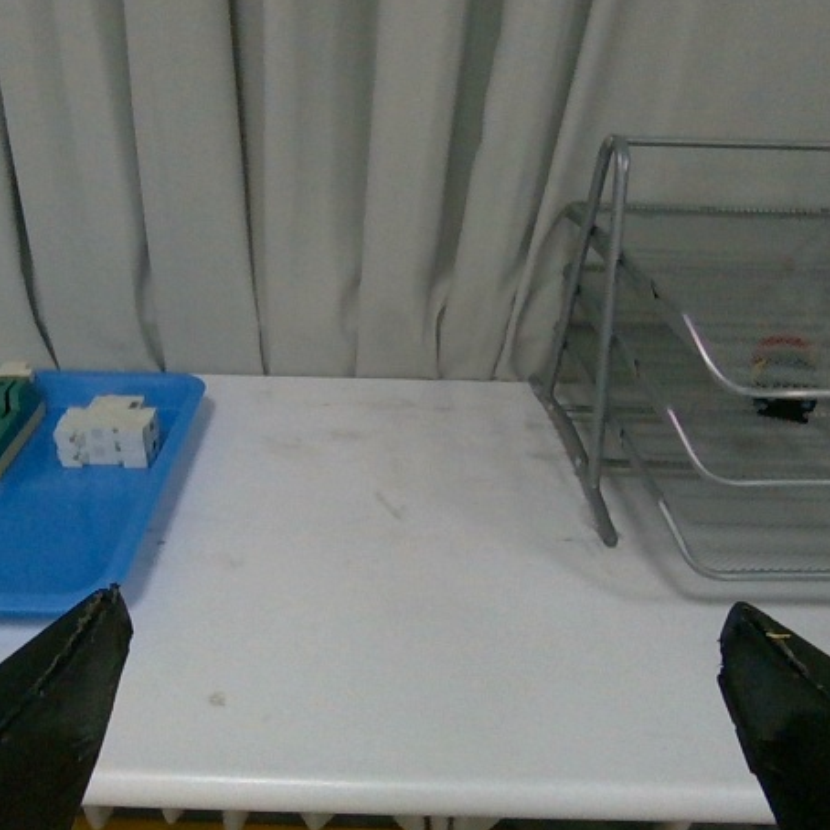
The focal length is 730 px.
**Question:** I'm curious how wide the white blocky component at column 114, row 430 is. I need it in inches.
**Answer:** 3.2 inches.

